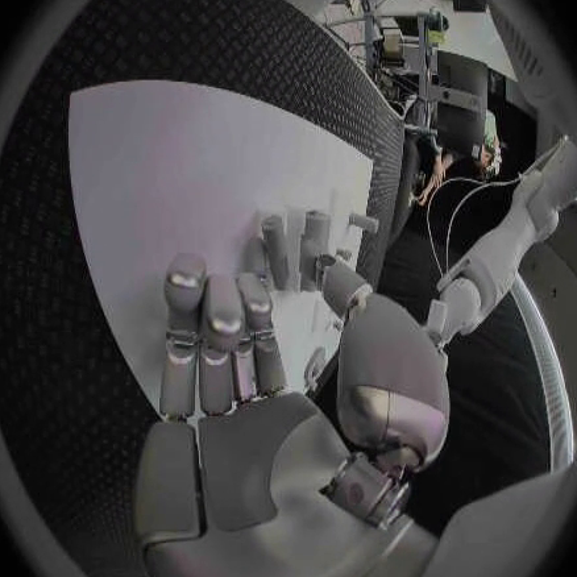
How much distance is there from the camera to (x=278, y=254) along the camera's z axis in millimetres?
138

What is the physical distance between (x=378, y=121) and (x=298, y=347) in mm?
394

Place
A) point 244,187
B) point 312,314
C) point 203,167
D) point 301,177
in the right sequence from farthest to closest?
point 312,314 → point 301,177 → point 244,187 → point 203,167

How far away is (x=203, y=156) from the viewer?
0.287ft

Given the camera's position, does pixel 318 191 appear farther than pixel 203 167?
Yes

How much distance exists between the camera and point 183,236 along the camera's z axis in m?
0.094

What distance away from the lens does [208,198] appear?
9.9 cm

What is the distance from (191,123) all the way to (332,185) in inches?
6.79

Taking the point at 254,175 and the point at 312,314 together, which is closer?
the point at 254,175

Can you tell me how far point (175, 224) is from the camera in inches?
3.48

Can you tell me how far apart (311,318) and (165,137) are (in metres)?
0.246

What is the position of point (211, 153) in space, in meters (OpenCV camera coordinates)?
(-0.047, -0.066, 0.091)

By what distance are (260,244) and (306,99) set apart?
122mm

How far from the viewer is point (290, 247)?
17.6 centimetres

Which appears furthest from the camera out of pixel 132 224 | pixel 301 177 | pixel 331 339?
pixel 331 339

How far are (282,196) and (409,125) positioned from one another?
1204mm

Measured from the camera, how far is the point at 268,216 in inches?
5.59

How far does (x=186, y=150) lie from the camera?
79 mm

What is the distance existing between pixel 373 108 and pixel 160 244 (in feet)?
1.268

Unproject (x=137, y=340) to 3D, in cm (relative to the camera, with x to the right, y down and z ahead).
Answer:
(-9.4, 2.5, 8.5)

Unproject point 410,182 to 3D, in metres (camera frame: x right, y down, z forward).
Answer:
(0.960, -0.674, 1.118)

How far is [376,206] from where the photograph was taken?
38.7 centimetres

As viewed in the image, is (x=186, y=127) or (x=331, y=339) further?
(x=331, y=339)
